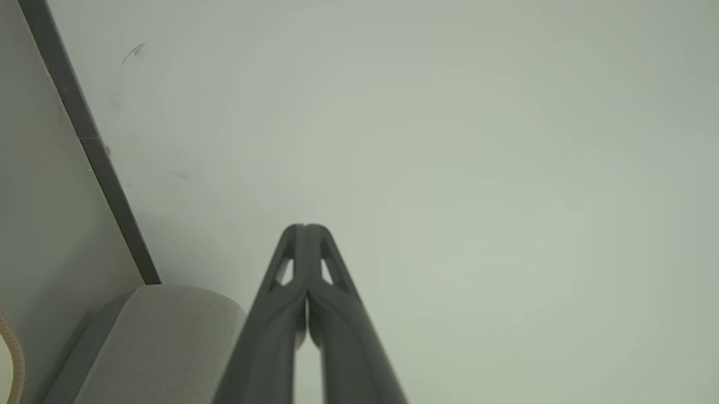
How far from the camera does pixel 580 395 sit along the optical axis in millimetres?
1093

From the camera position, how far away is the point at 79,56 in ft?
1.980

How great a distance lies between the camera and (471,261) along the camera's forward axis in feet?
2.666

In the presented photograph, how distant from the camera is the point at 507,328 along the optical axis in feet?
3.048

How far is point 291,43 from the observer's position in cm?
63.8

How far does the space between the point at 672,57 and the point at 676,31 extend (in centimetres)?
3.9

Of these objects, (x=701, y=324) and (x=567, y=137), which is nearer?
(x=567, y=137)

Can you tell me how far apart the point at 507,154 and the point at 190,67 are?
57.5cm

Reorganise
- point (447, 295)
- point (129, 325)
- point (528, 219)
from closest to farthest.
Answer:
point (129, 325) → point (528, 219) → point (447, 295)

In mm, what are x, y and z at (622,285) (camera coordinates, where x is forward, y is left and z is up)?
(864, -548, -175)

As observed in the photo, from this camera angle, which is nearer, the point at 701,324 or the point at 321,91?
the point at 321,91

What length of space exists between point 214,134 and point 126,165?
20.8cm

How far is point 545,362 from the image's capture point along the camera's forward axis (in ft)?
3.305

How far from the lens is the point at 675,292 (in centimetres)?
88.5

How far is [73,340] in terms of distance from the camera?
2.113 ft

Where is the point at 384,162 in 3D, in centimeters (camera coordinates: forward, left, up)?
(68.0, -4.3, 6.9)

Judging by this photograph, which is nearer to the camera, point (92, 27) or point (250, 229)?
point (92, 27)

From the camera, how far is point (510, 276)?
0.837 metres

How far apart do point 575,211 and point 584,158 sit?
112 mm

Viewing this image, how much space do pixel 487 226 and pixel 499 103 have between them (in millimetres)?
247

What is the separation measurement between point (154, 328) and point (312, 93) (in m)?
0.513

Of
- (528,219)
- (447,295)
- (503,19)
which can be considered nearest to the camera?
(503,19)

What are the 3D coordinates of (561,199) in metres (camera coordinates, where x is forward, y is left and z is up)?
(0.734, -0.363, 0.006)
